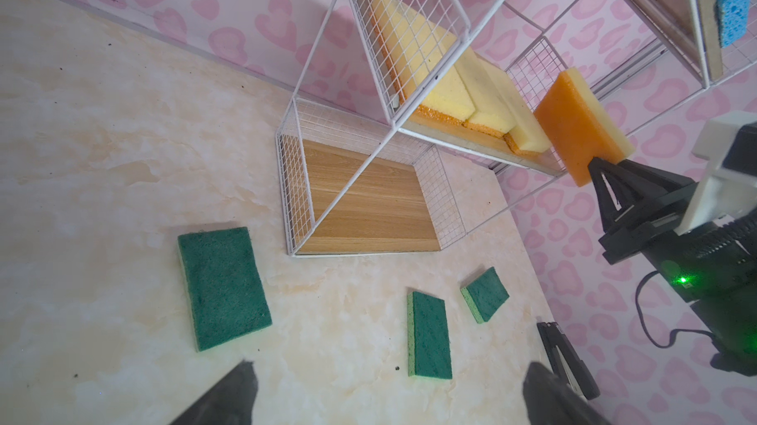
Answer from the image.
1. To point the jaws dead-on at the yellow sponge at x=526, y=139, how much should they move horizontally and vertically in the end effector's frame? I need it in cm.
Needs 15.2 centimeters right and 2.7 centimeters up to point at the yellow sponge at x=526, y=139.
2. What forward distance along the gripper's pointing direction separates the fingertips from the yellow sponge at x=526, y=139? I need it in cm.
Around 23.5 centimeters forward.
